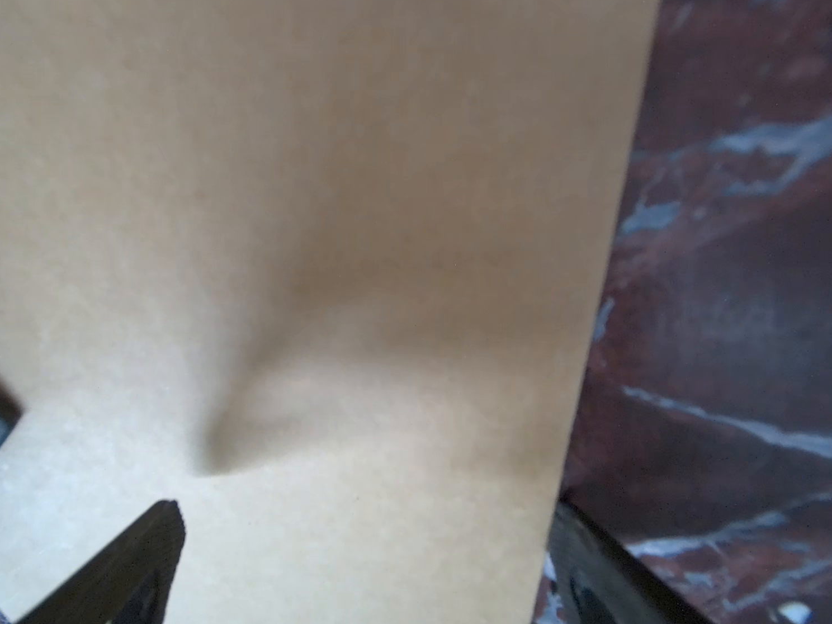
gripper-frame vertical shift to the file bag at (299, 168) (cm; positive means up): 7.7
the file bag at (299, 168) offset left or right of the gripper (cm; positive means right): -1.2
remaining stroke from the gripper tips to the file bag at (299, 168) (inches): 0.4
